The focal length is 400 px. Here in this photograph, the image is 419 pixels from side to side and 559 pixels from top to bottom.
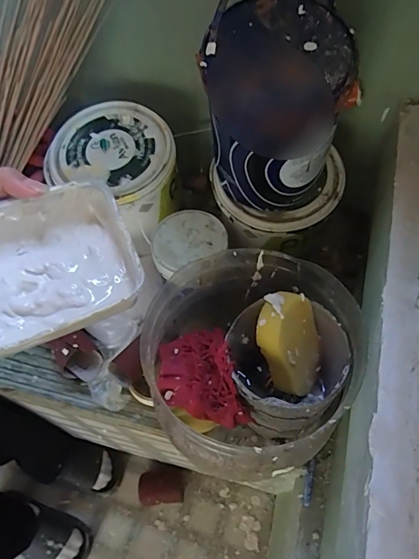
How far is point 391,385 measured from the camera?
13.50 inches

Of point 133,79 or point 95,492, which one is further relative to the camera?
point 95,492

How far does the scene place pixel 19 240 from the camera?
342 millimetres

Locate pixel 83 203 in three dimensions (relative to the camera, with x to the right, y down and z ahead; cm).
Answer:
(-10.4, -6.3, 34.3)

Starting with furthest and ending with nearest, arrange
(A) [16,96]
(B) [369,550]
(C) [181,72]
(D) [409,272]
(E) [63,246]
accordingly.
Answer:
(C) [181,72] → (A) [16,96] → (D) [409,272] → (E) [63,246] → (B) [369,550]

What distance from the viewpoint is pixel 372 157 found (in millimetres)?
616

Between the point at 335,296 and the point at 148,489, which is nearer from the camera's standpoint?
the point at 335,296

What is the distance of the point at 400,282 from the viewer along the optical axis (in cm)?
39.5

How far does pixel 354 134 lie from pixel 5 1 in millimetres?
477

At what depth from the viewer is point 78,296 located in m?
0.315

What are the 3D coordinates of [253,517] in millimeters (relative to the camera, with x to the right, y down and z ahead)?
(108, 593, 947)

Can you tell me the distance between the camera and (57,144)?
595 millimetres

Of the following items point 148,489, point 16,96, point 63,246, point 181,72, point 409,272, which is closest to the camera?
point 63,246

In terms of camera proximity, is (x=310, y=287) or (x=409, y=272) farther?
(x=310, y=287)

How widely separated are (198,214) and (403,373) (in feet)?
1.126

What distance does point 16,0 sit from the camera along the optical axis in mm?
485

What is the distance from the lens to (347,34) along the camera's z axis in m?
0.393

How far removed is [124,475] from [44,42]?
3.098 ft

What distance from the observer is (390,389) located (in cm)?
34.1

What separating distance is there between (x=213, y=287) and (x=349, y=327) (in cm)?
18.1

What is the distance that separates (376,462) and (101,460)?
849 mm

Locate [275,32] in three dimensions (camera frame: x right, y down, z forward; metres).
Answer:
(0.065, -0.238, 0.400)

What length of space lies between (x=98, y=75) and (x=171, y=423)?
1.807 ft
